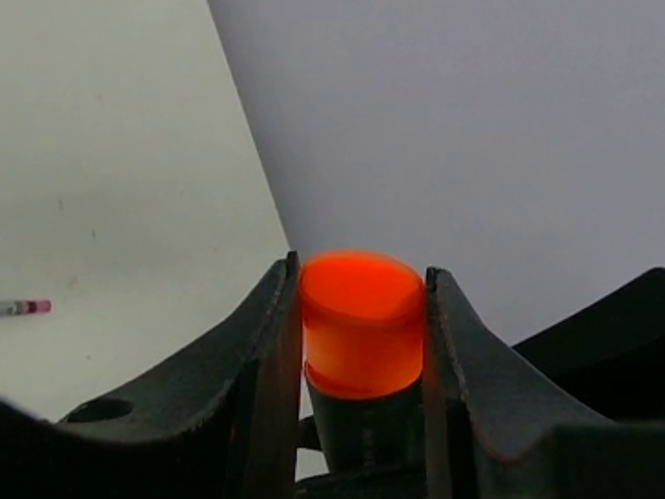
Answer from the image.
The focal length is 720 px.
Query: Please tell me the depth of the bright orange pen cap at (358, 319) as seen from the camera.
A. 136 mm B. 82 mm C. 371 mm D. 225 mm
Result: A
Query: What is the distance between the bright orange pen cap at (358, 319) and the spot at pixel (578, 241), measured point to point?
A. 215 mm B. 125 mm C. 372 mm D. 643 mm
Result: D
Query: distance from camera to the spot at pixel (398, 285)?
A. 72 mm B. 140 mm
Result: B
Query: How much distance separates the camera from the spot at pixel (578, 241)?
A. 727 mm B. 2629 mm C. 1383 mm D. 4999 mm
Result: A
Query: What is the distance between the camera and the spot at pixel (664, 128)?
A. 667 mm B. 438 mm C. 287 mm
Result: A
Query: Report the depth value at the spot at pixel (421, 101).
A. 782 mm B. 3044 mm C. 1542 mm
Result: A
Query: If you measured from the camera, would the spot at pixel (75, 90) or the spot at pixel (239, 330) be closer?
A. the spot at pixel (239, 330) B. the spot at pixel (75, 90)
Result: A
